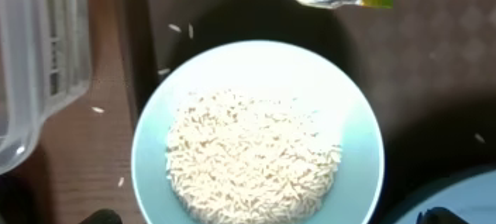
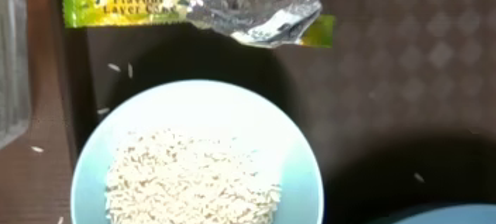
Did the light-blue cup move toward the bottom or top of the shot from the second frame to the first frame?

top

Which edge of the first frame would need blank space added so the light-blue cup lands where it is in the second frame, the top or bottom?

top

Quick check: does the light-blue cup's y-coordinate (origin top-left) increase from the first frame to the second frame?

yes

